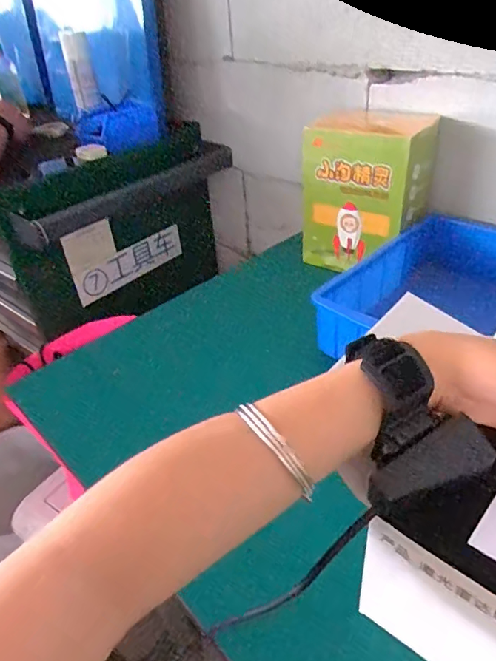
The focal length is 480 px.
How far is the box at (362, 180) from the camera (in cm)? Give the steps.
Opposite edges: (346, 111), (346, 270)
Actual size ~ 23.7 cm
Size in pixels = 270 - 111 = 159 px
Depth = focal length * actual size / size in pixels = 480 * 23.7 / 159 = 71.5 cm
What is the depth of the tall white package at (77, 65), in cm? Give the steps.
Opposite edges: (70, 28), (90, 111)
Actual size ~ 16.1 cm
Size in pixels = sqrt((90 - 70)**2 + (111 - 28)**2) = 85 px
Depth = focal length * actual size / size in pixels = 480 * 16.1 / 85 = 90.9 cm
